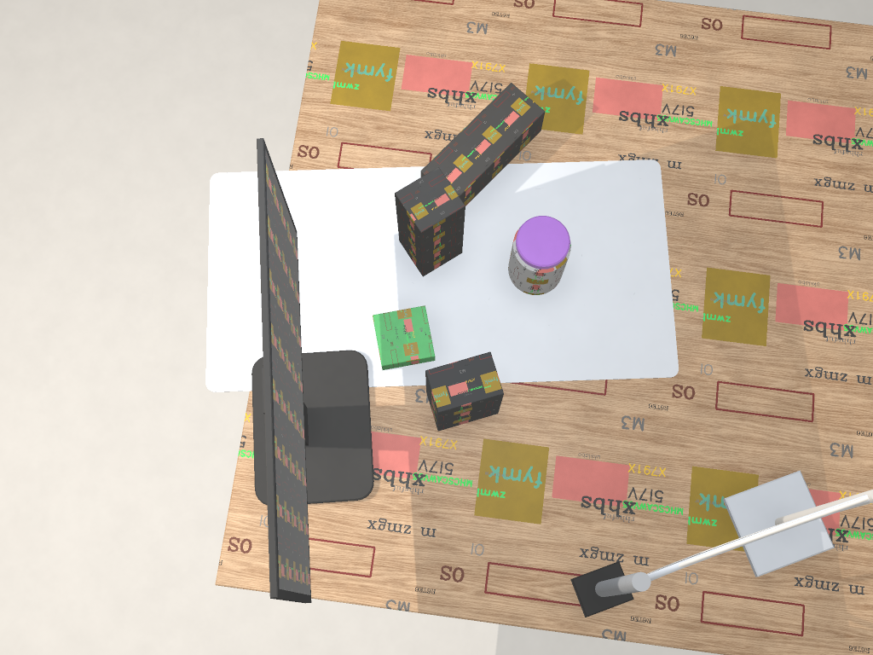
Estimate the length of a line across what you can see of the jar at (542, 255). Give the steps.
Physical size ≈ 7.8 cm
Opposite edges: (511, 248), (566, 262)
Apparent size = √((566 - 511)² + (262 - 248)²) = 57 px
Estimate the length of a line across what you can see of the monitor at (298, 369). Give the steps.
Physical size ≈ 16.8 cm
Opposite edges: (252, 371), (367, 368)
Apparent size = √((367 - 252)² + (371 - 368)²) = 115 px
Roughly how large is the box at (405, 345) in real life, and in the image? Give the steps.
Physical size ≈ 8.2 cm
Opposite edges: (399, 311), (409, 365)
Apparent size = √((409 - 399)² + (365 - 311)²) = 55 px
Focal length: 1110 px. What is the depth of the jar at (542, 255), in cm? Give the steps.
Distance = focal length × physical size / apparent size = 1110 × 7.8 / 57 = 151.9 cm
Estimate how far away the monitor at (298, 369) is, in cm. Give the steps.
Distance = focal length × physical size / apparent size = 1110 × 16.8 / 115 = 162.2 cm
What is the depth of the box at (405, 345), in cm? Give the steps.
Distance = focal length × physical size / apparent size = 1110 × 8.2 / 55 = 165.5 cm
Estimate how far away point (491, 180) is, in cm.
171.3
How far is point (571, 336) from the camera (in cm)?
165.2
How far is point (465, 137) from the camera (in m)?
1.656
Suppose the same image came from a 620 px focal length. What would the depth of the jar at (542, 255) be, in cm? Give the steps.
Distance = focal length × physical size / apparent size = 620 × 7.8 / 57 = 84.8 cm
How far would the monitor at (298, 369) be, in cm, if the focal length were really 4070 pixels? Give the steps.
Distance = focal length × physical size / apparent size = 4070 × 16.8 / 115 = 594.6 cm
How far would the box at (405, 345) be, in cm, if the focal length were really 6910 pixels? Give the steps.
Distance = focal length × physical size / apparent size = 6910 × 8.2 / 55 = 1030.2 cm
